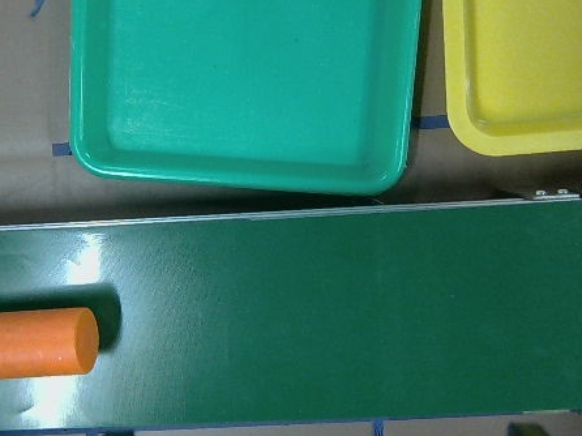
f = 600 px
What's the camera depth reading for the spot at <486, 186>? Give it in inches. Roughly is fine.
roughly 19 inches
Checking: how far is the spot at <453, 142> from my camera right now? Give it in inches. Roughly is fine.
roughly 19 inches
what is distance between the spot at <486, 186> and the spot at <427, 176>
Give it in inches. Roughly is fine.
roughly 2 inches
How far off is the spot at <446, 73> from whoever took this picture? Give it in inches. Roughly is fine.
roughly 17 inches
How far from the camera would you say the spot at <427, 176> is? Give it in inches. Roughly is fine.
roughly 19 inches
What's the range from the camera to the spot at <171, 413>? Give it in inches. Roughly is fine.
roughly 17 inches
what is distance of the spot at <463, 148> to the camera
Give it in inches. Roughly is fine.
roughly 19 inches
